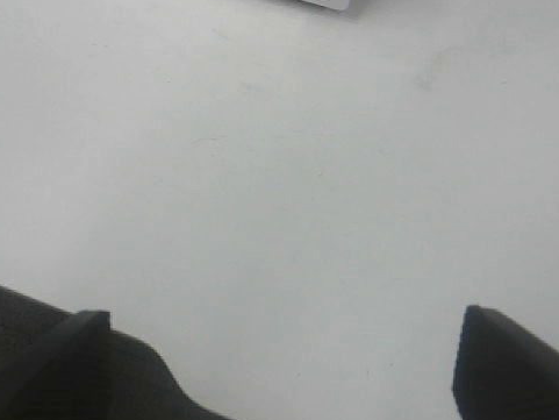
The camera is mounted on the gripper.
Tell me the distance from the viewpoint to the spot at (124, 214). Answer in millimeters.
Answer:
about 444mm
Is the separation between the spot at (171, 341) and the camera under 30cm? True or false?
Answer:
false
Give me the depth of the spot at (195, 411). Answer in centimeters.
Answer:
about 38.2cm
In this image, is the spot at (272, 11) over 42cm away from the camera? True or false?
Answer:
true
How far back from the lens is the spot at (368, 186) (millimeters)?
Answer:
about 447mm
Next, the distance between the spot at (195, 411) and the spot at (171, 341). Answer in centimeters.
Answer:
about 4.9cm
